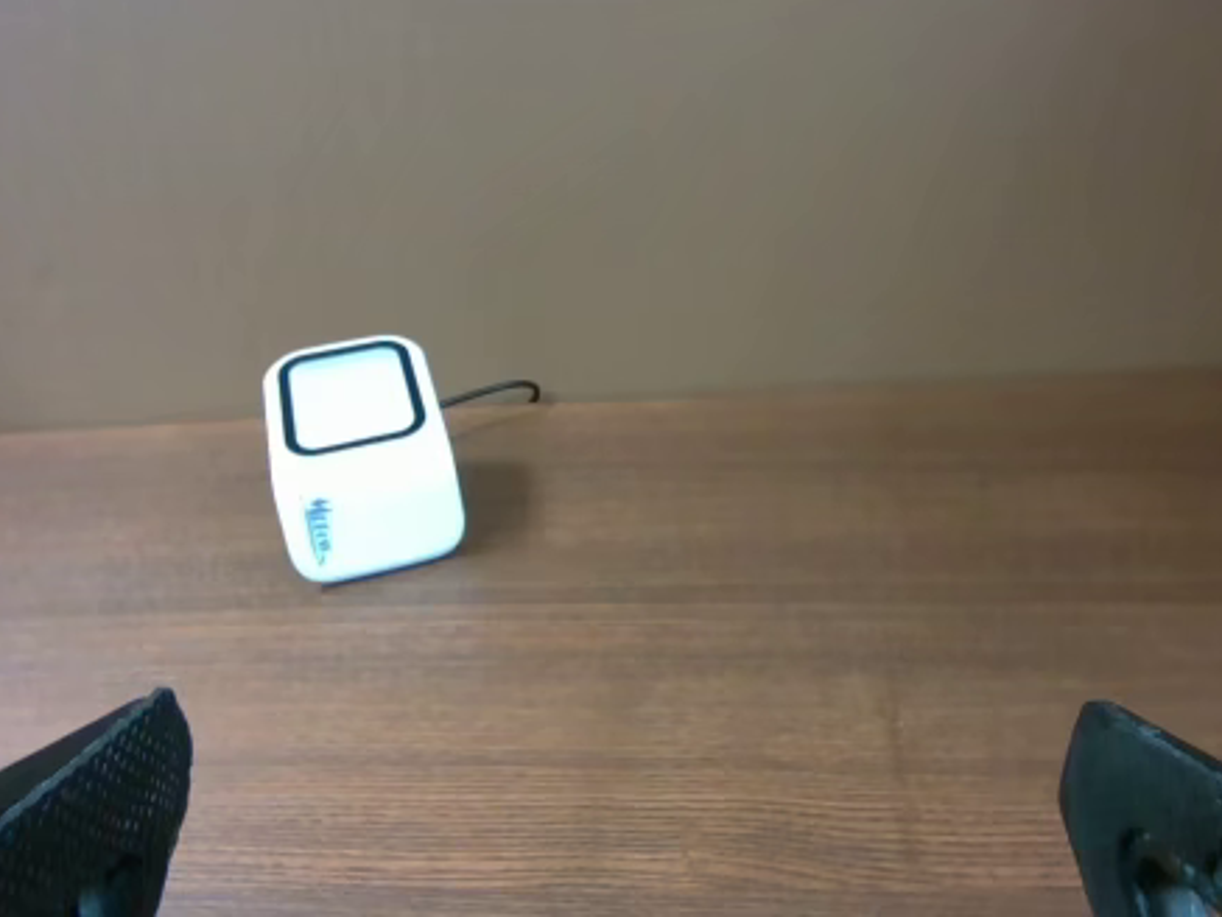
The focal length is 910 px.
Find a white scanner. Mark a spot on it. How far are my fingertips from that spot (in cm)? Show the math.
Where the fingertips would meet: pixel (623, 745), depth ≈ 9.5 cm
White scanner: pixel (364, 479), depth ≈ 44.8 cm
Forward = object depth - fingertip depth = 44.8 - 9.5 = 35.3 cm
Right of the fingertips ≈ -12.9 cm
Down from the fingertips ≈ -0.2 cm
Distance = sqrt(forward^2 + right^2 + down^2) = sqrt(35.3^2 + (-12.9)^2 + (-0.2)^2) = 37.6 cm
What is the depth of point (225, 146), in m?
0.577
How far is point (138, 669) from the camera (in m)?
0.413
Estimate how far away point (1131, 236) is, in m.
0.555
